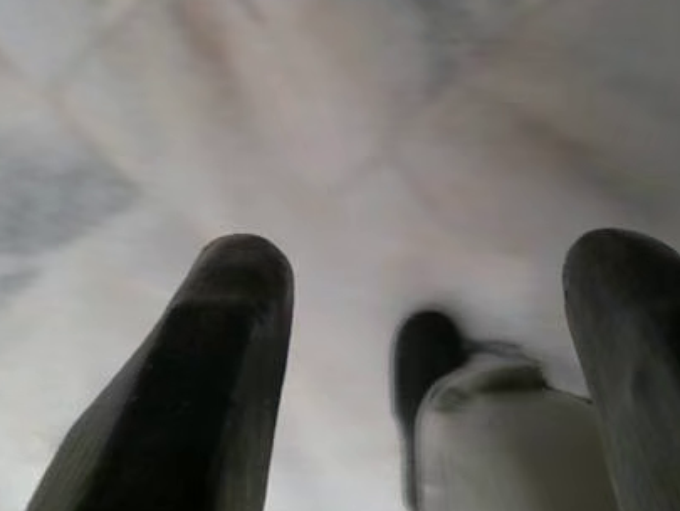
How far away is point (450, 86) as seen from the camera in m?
0.64

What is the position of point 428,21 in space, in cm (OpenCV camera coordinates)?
(8.3, -21.7, 62.6)

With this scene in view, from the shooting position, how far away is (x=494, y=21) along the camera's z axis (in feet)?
2.08

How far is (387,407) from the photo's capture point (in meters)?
0.65

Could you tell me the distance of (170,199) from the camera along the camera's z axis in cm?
66.2

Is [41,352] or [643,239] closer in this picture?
[643,239]

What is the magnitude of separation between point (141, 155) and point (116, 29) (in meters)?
0.12

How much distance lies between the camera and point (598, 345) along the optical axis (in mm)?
89

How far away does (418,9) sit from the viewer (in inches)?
24.58

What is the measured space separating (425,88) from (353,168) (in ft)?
0.34

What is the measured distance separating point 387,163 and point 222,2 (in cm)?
21.4

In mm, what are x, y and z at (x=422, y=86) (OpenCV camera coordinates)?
(78, -160, 642)

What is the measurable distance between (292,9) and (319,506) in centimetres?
46.2

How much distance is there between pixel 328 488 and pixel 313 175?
0.29 metres

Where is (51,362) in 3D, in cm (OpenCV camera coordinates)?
(-27.2, 10.1, 67.1)

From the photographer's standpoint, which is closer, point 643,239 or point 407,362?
point 643,239

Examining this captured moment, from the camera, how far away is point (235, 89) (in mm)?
644

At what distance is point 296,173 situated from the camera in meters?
0.65

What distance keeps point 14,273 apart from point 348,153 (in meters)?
0.33

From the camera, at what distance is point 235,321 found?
0.08m
